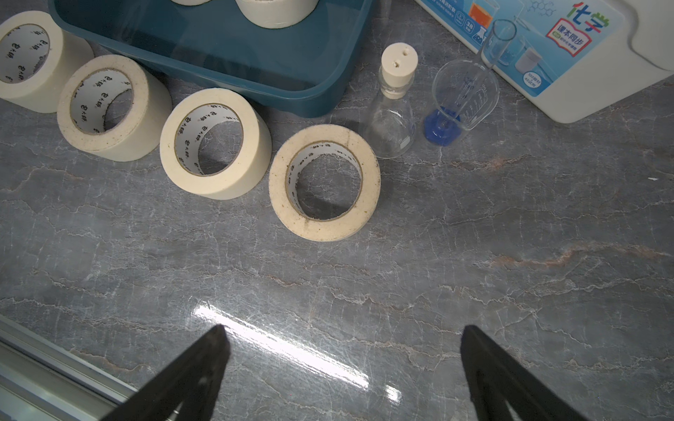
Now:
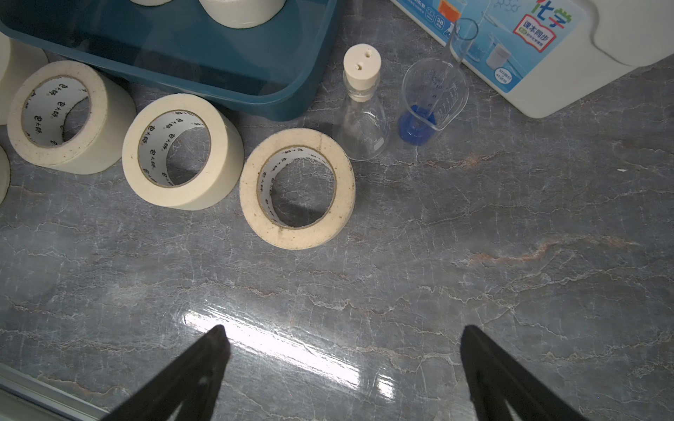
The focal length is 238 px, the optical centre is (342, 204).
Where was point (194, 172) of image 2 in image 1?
[224, 163]
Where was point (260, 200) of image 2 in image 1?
[288, 192]
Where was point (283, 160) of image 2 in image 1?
[310, 155]
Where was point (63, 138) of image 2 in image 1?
[104, 127]
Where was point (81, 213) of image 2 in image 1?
[117, 198]
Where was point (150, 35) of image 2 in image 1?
[187, 33]
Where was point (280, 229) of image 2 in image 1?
[306, 221]
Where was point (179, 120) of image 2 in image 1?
[213, 113]
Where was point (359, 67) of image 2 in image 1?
[396, 65]
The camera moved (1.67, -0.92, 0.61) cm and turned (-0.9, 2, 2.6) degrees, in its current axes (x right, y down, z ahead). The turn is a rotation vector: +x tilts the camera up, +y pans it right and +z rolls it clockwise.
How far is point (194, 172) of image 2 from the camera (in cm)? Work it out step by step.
Match in image 1: (224, 163)
Lens distortion: small
Corrected for the turn = (224, 163) rotated by (0.9, -2, -2.6) degrees = (211, 164)
Shift in x = 211 - 194 = 17 px
Pixels from centre = 211 - 342 = -131 px
Depth = (focal length * move right - pixels from centre * move ahead) / shift = (238 * 1.67 - (-131) * 0.61) / 17 = (397.46 - (-79.91)) / 17 = 477.37 / 17 = 28.1 cm
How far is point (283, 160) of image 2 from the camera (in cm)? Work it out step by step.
Match in image 1: (310, 155)
Lens distortion: small
Corrected for the turn = (310, 155) rotated by (0.9, -2, -2.6) degrees = (299, 153)
Shift in x = 299 - 283 = 16 px
Pixels from centre = 299 - 342 = -43 px
Depth = (focal length * move right - pixels from centre * move ahead) / shift = (238 * 1.67 - (-43) * 0.61) / 16 = (397.46 - (-26.23)) / 16 = 423.69 / 16 = 26.5 cm
